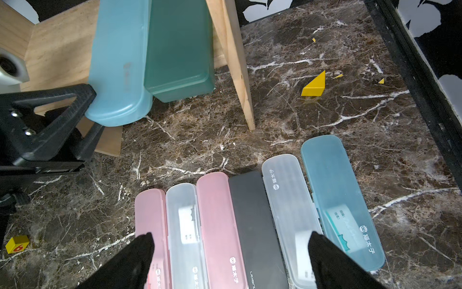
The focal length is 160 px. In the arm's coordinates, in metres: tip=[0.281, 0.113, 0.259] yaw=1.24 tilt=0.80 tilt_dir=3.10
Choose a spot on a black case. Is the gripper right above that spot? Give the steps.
Black case: pixel (265, 269)
Going straight down, the gripper lands at: (264, 214)
Gap right in the image: about -0.002 m
Gap up in the image: about -0.086 m
Image right, in the arm's axes = (cos(yaw), sin(yaw)) = (cos(1.24), sin(1.24)) = (0.325, 0.946)
Image up, in the arm's axes = (-sin(yaw), cos(yaw)) = (-0.946, 0.325)
Move = gap right * image right + gap up * image up = -0.002 * (0.325, 0.946) + (-0.086) * (-0.946, 0.325) = (0.081, -0.030) m
Target = tip + move = (0.281, 0.113) + (0.081, -0.030) = (0.362, 0.083) m
Length of the move = sqrt(0.081^2 + (-0.030)^2) = 0.086 m
Lined up (within 0.02 m)? 0.086 >= 0.02, so no
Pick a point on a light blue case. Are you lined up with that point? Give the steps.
Light blue case: pixel (349, 228)
Going straight down, the gripper lands at: (264, 214)
Gap right in the image: about 0.140 m
Gap up in the image: about -0.016 m
Image right, in the arm's axes = (cos(yaw), sin(yaw)) = (cos(1.24), sin(1.24)) = (0.325, 0.946)
Image up, in the arm's axes = (-sin(yaw), cos(yaw)) = (-0.946, 0.325)
Move = gap right * image right + gap up * image up = 0.140 * (0.325, 0.946) + (-0.016) * (-0.946, 0.325) = (0.061, 0.127) m
Target = tip + move = (0.281, 0.113) + (0.061, 0.127) = (0.342, 0.240) m
Length of the move = sqrt(0.061^2 + 0.127^2) = 0.141 m
Lined up (within 0.02 m)? 0.141 >= 0.02, so no
